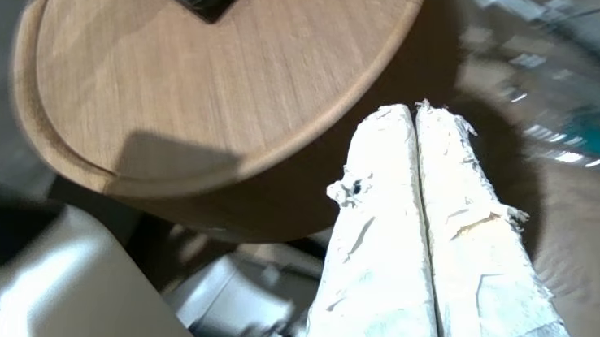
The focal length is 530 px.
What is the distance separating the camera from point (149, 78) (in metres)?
0.46

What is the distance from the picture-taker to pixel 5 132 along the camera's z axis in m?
0.78

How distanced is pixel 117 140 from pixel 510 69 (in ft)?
2.41

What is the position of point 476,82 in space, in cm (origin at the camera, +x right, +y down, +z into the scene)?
(33.7, -16.3, 95.4)

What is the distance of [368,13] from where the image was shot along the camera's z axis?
372 millimetres

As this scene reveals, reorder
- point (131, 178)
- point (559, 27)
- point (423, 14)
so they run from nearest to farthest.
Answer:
point (423, 14), point (131, 178), point (559, 27)

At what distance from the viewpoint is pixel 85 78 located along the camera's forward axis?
49.9cm

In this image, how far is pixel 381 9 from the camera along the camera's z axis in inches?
14.44

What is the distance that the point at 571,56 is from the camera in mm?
758

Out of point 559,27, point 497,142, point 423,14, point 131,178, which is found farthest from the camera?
point 497,142

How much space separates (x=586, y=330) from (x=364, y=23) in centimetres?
68.4

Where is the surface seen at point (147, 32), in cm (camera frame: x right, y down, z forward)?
(-13.2, -12.0, 47.8)

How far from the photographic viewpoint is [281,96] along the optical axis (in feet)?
1.26

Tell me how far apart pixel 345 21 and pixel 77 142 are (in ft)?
0.84

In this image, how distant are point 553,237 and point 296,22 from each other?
0.66 m

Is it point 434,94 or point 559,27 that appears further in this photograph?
point 559,27

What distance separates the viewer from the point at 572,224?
32.64 inches

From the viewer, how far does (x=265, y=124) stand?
381mm

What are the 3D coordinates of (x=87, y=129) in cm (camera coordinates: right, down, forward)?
(-18.1, -3.4, 47.6)

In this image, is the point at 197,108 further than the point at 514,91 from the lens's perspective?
No

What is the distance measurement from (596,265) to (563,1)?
425 mm

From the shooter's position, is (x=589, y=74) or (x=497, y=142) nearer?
(x=589, y=74)

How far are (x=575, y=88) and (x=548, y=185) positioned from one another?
18.2 cm
